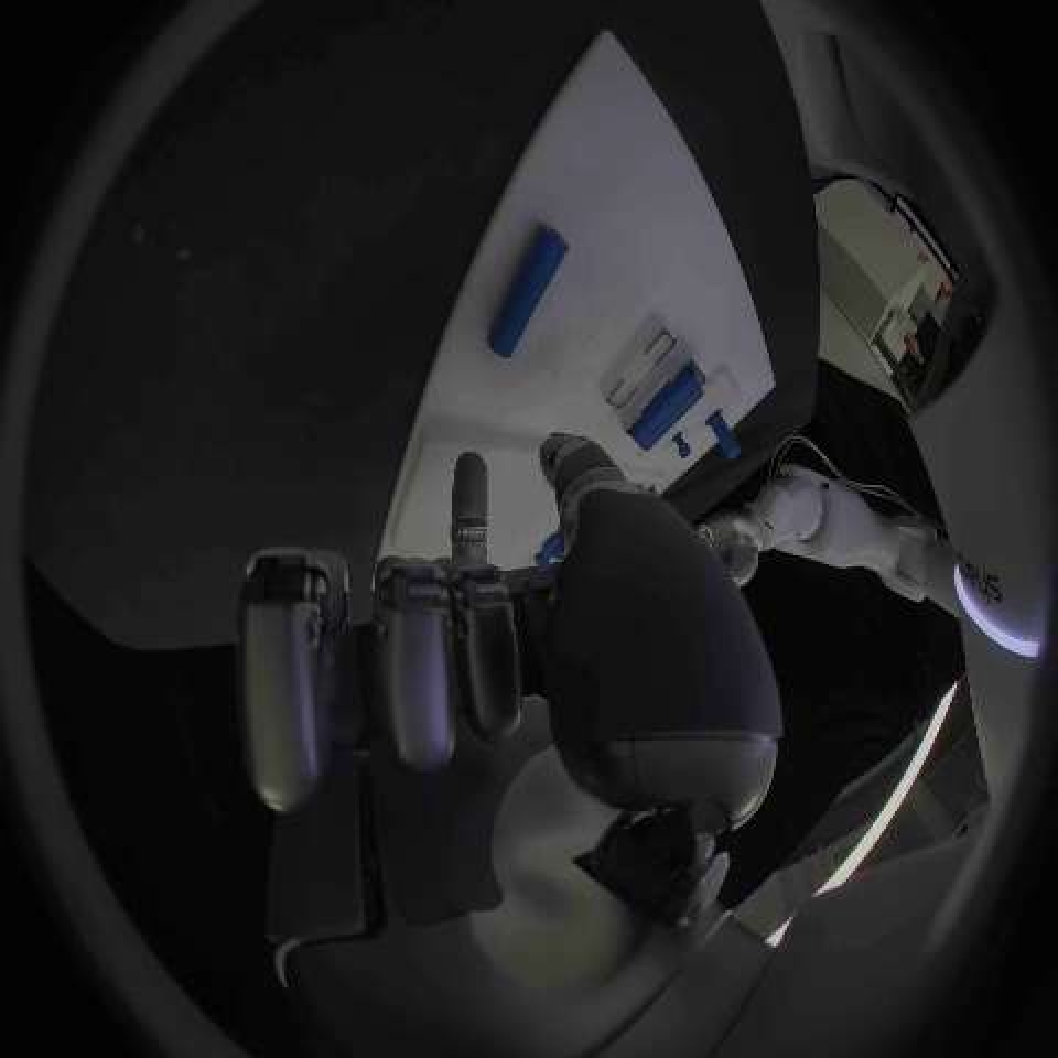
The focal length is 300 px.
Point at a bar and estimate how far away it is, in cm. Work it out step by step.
Position in the image: (527, 289)
Opposite edges: (495, 351), (555, 231)
Size in pixels = sqrt((555 - 495)^2 + (351 - 231)^2) = 134 px
Real size: about 5.0 cm
Depth = focal length * real size / size in pixels = 300 * 5.0 / 134 = 11.2 cm
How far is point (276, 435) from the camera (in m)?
0.125
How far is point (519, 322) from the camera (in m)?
0.119
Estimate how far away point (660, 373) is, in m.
0.178
